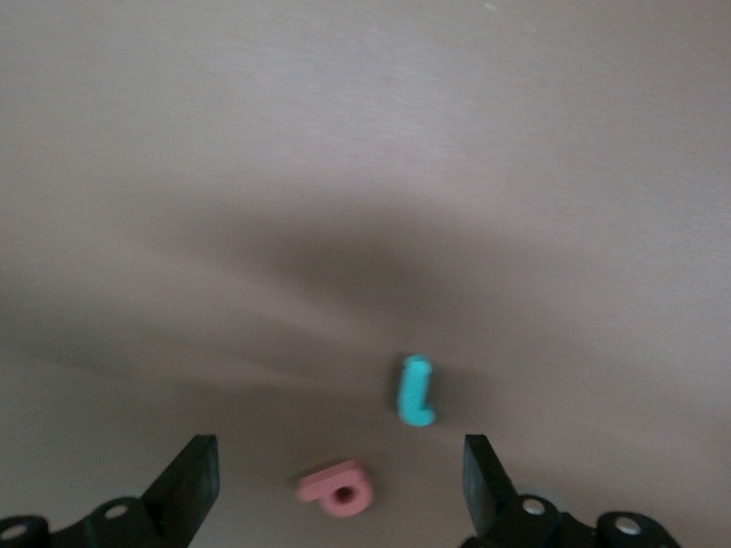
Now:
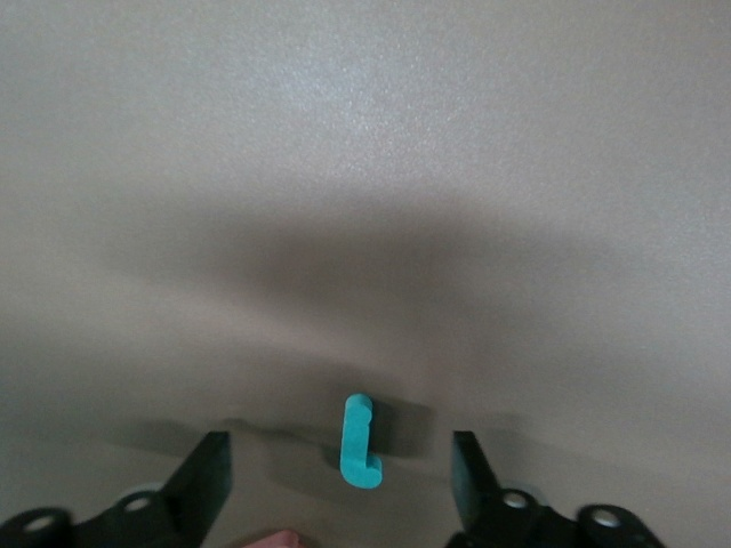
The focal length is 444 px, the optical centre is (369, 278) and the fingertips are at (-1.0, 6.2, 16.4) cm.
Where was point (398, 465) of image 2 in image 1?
[444, 409]
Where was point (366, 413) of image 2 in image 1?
[422, 368]
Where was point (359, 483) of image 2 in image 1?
[414, 421]
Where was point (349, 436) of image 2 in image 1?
[409, 384]
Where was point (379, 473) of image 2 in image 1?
[432, 413]
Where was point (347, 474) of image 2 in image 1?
[404, 414]
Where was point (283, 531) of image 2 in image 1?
[350, 459]
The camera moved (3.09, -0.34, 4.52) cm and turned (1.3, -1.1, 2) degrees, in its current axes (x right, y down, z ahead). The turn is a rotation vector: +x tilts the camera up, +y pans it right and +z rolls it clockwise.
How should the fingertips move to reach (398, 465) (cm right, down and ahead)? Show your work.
Match in image 1: (444, 409)
Lens distortion: small
Without the rotation = (444, 409) rotated by (-1.3, 1.1, -2) degrees = (458, 418)
Disparity in x = 458 − 398 = 60 px
Pixels from centre = 458 − 369 = 89 px
Depth = (focal length × move right − pixels from centre × move ahead) ÷ disparity = (444 × 3.09 − 89 × 4.52) ÷ 60 = (1371.96 − 402.28) ÷ 60 = 969.68 ÷ 60 = 16.2 cm
Right of the camera = (x − centre x) × depth ÷ focal length = (398 − 369) × 16.2 ÷ 444 = 1.1 cm
Down from the camera = (y − centre y) × depth ÷ focal length = (465 − 278) × 16.2 ÷ 444 = 6.8 cm
Offset = (right, down, depth) − fingertips = (1.1, 6.8, 16.2) − (-1.0, 6.2, 16.4) = (2.1, 0.6, -0.2) cm
Between the fingers? maybe
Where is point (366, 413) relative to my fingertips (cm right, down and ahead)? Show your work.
Match in image 1: (422, 368)
Lens distortion: small
Without the rotation = (422, 368) rotated by (-1.3, 1.1, -2) degrees = (434, 377)
Disparity in x = 434 − 366 = 68 px
Pixels from centre = 434 − 369 = 65 px
Depth = (focal length × move right − pixels from centre × move ahead) ÷ disparity = (444 × 3.09 − 65 × 4.52) ÷ 68 = (1371.96 − 293.8) ÷ 68 = 1078.16 ÷ 68 = 15.9 cm
Right of the camera = (x − centre x) × depth ÷ focal length = (366 − 369) × 15.9 ÷ 444 = -0.1 cm
Down from the camera = (y − centre y) × depth ÷ focal length = (413 − 278) × 15.9 ÷ 444 = 4.8 cm
Offset = (right, down, depth) − fingertips = (-0.1, 4.8, 15.9) − (-1.0, 6.2, 16.4) = (0.9, -1.4, -0.5) cm
Between the fingers? maybe
